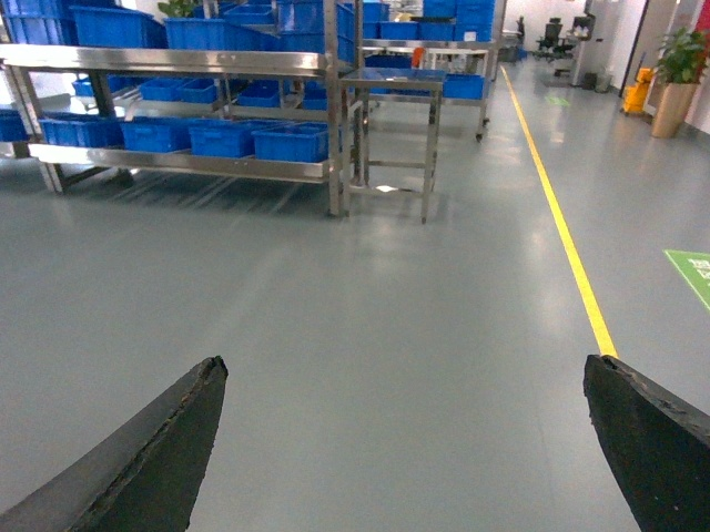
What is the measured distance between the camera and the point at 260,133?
239.9cm

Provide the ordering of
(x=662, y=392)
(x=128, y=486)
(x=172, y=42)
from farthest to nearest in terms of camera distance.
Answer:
(x=172, y=42) → (x=662, y=392) → (x=128, y=486)

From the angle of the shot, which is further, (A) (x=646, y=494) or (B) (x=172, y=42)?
(B) (x=172, y=42)

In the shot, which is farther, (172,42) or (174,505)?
(172,42)

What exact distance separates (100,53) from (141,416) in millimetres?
2878

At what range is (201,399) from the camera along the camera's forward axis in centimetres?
8.5

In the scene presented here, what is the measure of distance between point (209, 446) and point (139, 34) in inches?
109.46

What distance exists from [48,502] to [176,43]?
2.721 meters

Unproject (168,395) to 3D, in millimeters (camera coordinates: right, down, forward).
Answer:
(-37, 22, 84)

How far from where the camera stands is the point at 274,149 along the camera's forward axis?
2423mm

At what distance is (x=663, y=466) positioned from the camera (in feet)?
0.253

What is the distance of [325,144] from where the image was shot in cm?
254.3

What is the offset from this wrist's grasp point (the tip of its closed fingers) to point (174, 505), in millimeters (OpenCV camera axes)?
(-43, 18, -21)

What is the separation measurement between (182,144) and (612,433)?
2.976 metres

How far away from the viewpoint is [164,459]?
0.075 meters

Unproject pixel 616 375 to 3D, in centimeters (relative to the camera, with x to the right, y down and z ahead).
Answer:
(5.1, 2.0, 9.0)

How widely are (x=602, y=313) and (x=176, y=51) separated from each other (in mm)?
2390

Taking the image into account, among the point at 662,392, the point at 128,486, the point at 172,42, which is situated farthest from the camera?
the point at 172,42

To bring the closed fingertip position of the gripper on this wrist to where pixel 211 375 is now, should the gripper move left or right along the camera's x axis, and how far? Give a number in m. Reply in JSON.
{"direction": "left", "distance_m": 0.040}

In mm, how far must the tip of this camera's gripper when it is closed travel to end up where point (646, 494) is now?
50

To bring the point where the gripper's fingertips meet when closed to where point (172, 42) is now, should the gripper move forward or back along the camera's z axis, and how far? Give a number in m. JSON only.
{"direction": "forward", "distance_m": 2.202}

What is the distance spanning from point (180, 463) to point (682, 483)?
0.282ft

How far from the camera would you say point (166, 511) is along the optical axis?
0.254ft

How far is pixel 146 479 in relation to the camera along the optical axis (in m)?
0.070

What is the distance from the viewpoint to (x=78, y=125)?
2.580 meters

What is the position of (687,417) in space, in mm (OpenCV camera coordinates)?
(58, 25, 79)
